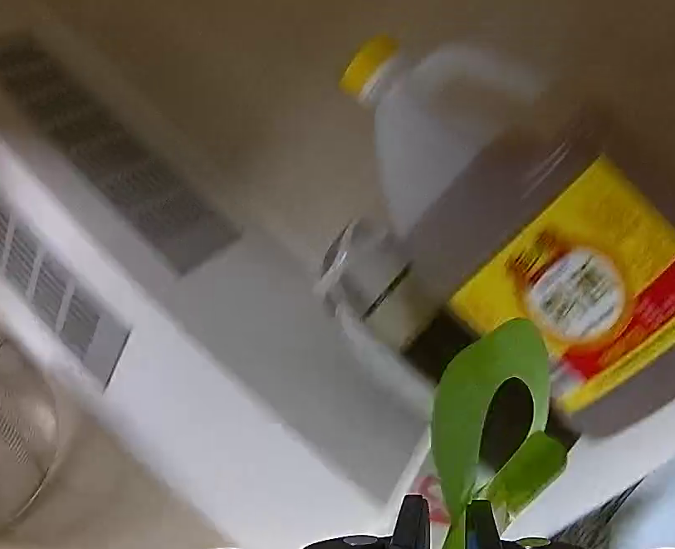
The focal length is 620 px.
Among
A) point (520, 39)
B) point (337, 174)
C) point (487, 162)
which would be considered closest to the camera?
point (487, 162)

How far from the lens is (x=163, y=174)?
487 mm

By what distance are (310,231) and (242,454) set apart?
18.7 cm

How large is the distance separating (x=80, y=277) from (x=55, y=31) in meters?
0.276

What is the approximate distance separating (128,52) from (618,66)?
1.333 ft

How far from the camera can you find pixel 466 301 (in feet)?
1.091

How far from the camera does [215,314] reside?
0.423 m

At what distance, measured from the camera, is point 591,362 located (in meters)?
0.309

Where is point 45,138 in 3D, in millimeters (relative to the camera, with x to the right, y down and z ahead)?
(-228, -110, 440)

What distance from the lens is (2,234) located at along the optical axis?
0.448m

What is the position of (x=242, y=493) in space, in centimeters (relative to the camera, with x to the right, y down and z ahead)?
(-7.5, 15.9, 44.0)

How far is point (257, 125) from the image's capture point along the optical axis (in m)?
0.496

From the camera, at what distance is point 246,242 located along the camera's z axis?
48.8 centimetres

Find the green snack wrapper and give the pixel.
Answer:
(483, 432)

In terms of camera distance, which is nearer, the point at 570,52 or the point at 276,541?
the point at 570,52

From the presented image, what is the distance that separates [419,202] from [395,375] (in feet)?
0.328

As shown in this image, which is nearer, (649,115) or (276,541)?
(649,115)

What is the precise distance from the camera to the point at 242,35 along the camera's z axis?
0.471 meters
